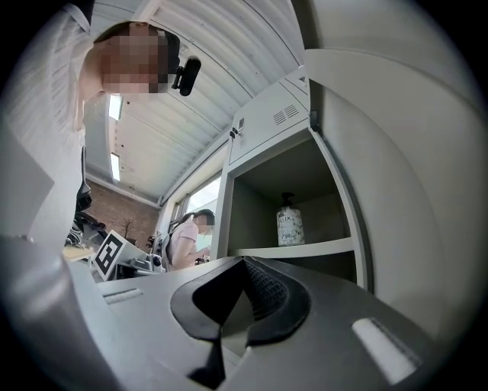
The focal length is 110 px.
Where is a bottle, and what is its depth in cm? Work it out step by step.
Pixel: (290, 224)
Endpoints: (276, 220), (301, 218)
Apparent span = sqrt((301 - 276)^2 + (220 - 218)^2) = 25 px
Actual span: about 6.5 cm
Distance = focal length * actual span / apparent span = 110 * 6.5 / 25 = 28.6 cm
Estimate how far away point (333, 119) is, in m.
0.118
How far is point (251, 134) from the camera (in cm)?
33.6
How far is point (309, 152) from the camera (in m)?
0.266
